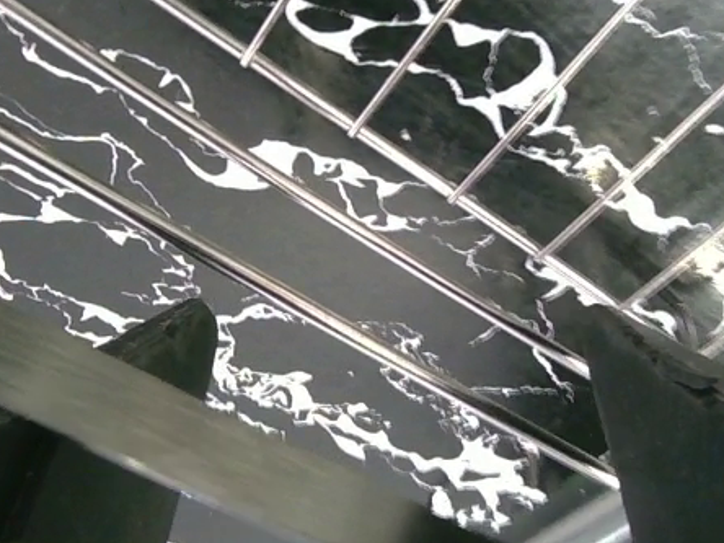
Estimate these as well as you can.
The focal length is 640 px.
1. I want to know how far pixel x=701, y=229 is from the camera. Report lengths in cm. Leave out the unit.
18.5
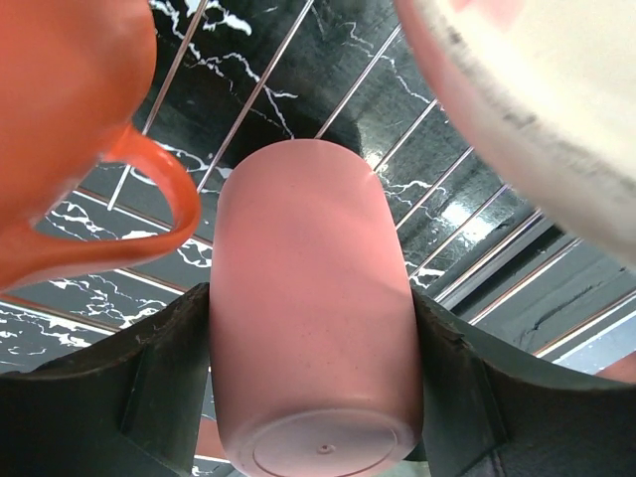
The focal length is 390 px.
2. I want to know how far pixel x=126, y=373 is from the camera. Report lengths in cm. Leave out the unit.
7.5
